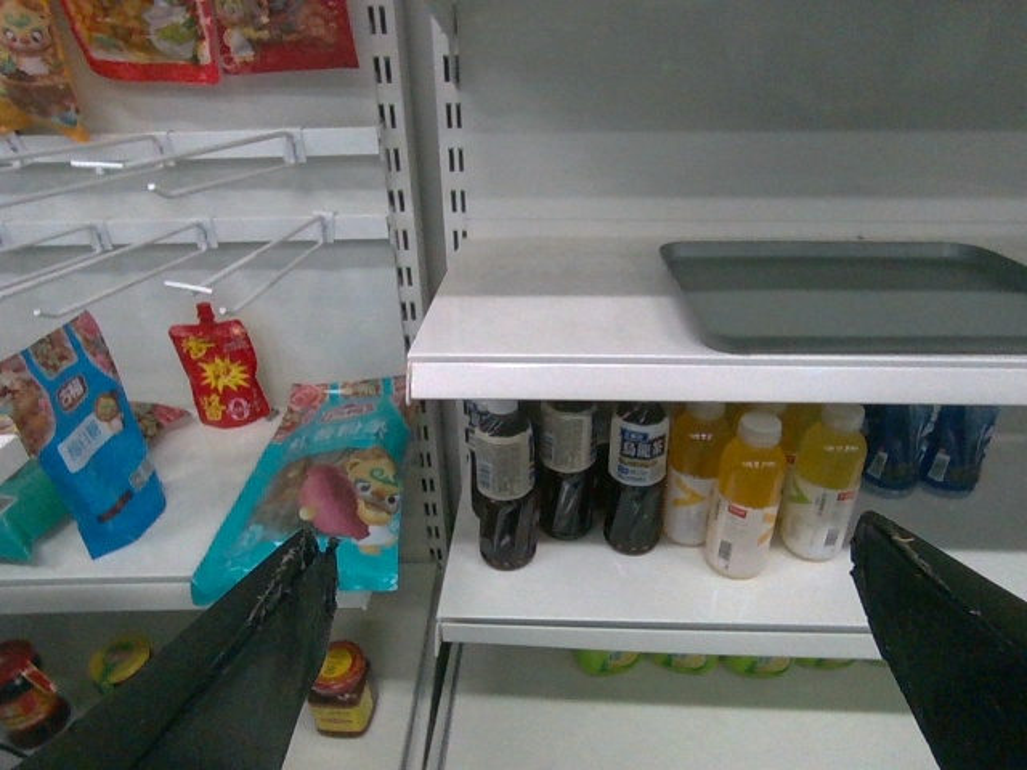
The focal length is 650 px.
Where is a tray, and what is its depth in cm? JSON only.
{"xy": [979, 284], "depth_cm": 61.5}
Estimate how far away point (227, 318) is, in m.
0.85
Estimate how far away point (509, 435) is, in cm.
63.4
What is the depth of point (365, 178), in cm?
78.0
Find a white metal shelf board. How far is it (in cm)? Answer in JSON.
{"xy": [548, 316], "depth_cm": 57.4}
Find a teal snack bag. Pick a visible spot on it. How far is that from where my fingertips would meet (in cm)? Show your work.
Where the fingertips would meet: at (575, 538), depth ≈ 10.0 cm
Teal snack bag: at (61, 393), depth ≈ 61.1 cm
Ahead = object depth − fingertip depth = 61.1 − 10.0 = 51.1 cm
Right of the fingertips ≈ -44.2 cm
Down from the fingertips ≈ -2.1 cm
Total distance = √(ahead² + right² + down²) = √(51.1² + (-44.2)² + (-2.1)²) = 67.6 cm
